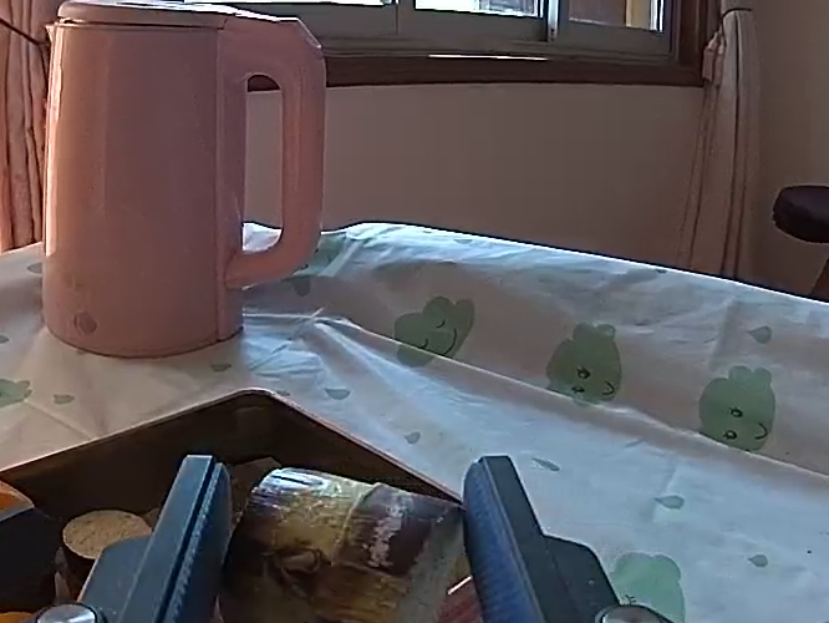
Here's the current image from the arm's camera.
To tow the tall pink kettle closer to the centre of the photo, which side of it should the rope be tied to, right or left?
right
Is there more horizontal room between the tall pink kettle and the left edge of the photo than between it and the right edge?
no
